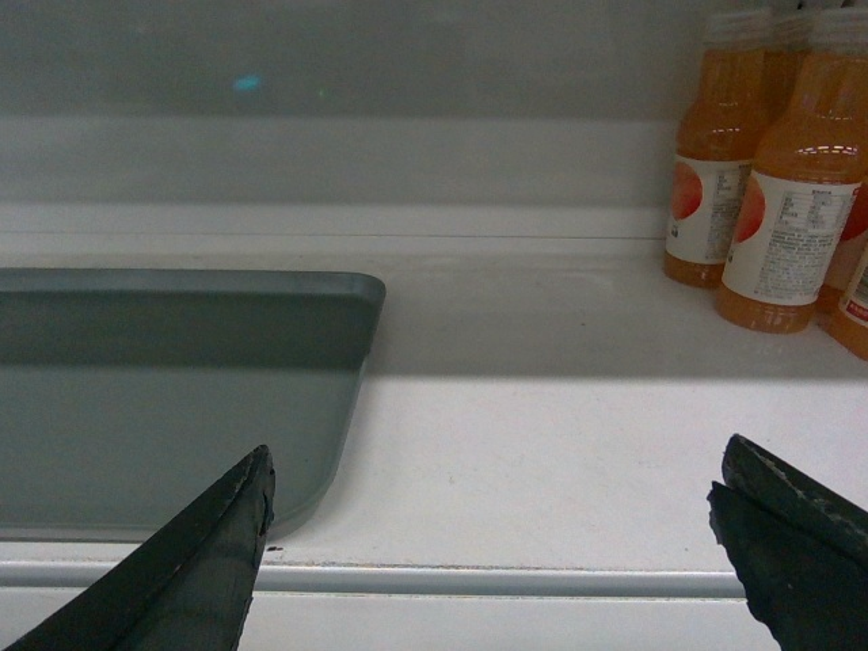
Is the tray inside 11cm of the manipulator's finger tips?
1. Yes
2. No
2. No
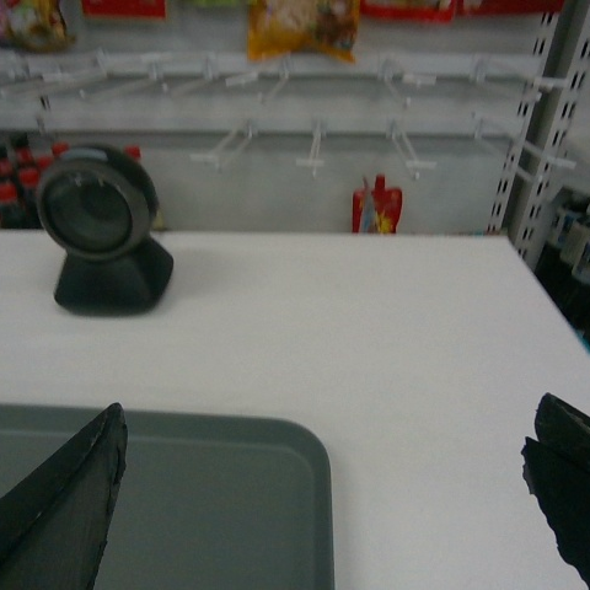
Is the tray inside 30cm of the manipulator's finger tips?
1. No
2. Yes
2. Yes
